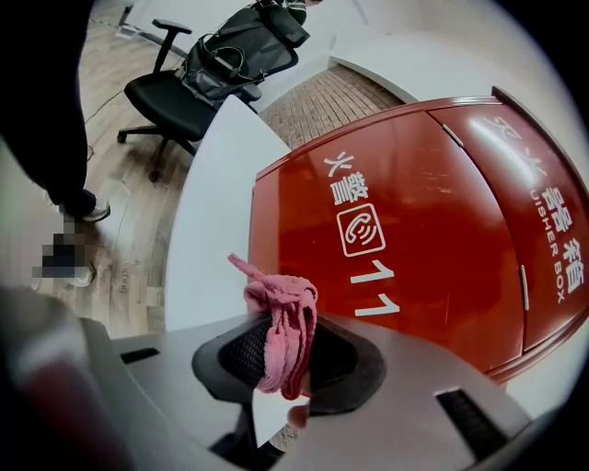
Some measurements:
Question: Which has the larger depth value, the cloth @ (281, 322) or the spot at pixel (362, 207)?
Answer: the spot at pixel (362, 207)

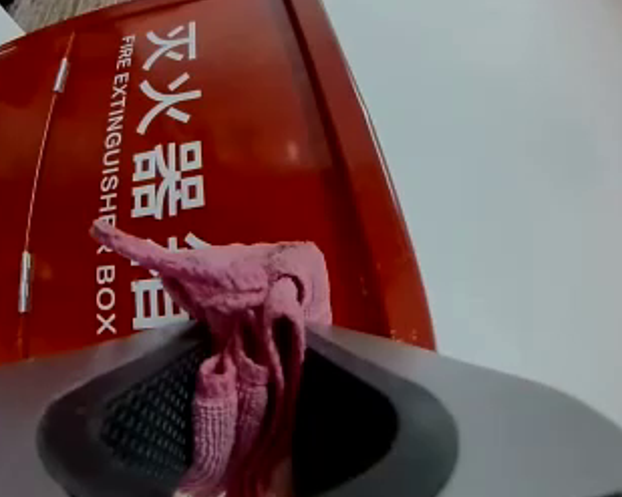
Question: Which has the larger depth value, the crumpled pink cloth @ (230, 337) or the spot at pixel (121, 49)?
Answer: the spot at pixel (121, 49)

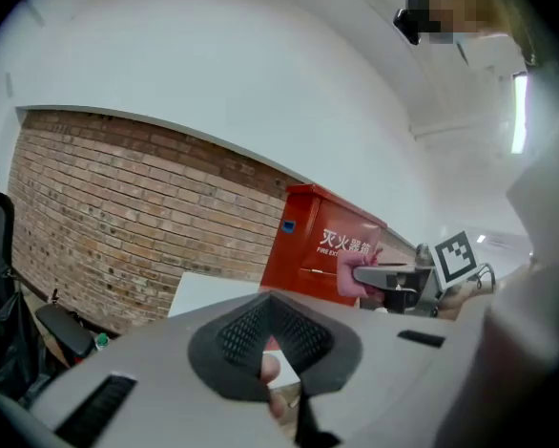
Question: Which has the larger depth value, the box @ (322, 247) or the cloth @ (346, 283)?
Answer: the box

